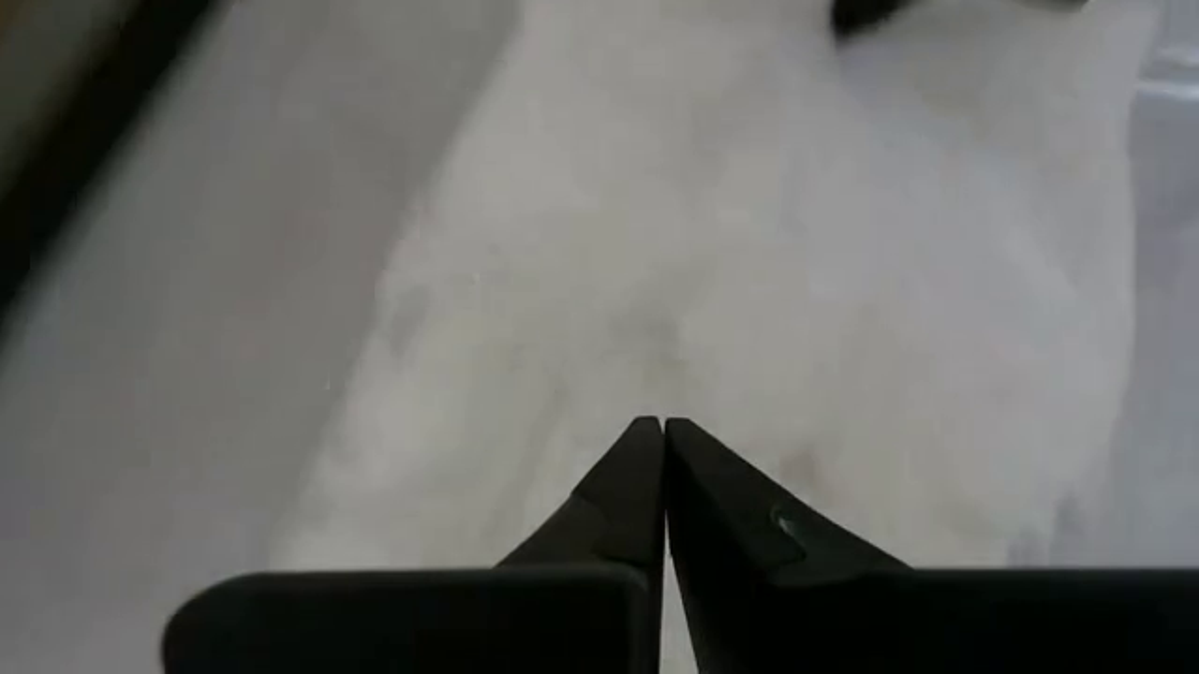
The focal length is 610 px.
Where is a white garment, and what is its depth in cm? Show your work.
Pixel: (763, 233)
Opposite edges: (381, 283), (1130, 283)
Span in pixels = 1130 - 381 = 749 px
Real span ≈ 29.0 cm
Depth = focal length · real span / span in pixels = 610 · 29.0 / 749 = 23.6 cm
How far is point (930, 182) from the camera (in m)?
0.245
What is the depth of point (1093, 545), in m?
0.203
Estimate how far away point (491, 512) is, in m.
0.206
